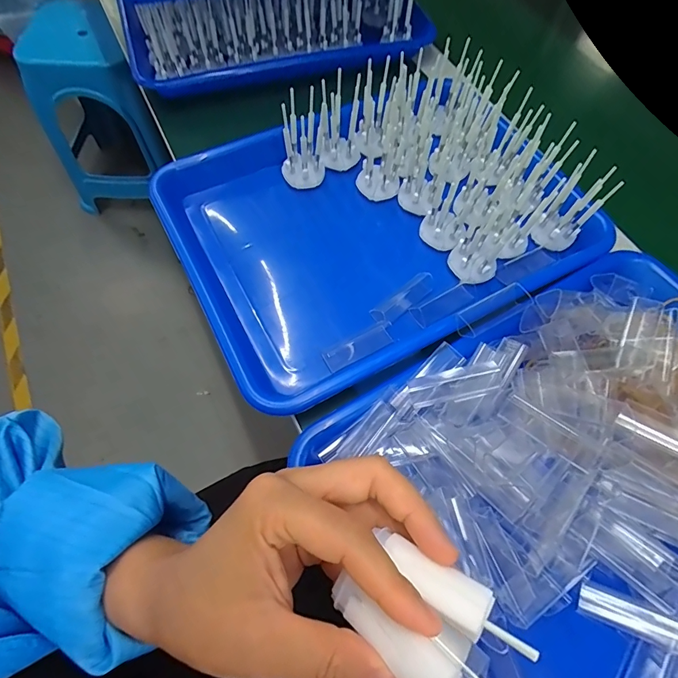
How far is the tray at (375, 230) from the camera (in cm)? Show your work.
Endpoints: (205, 316), (575, 122)
True size ≈ 36.1 cm
Apparent size = √((575 − 205)² + (316 − 122)²) = 418 px
Focal length ≈ 400 px
Distance from the camera = focal length × true size / apparent size = 400 × 36.1 / 418 = 34.5 cm
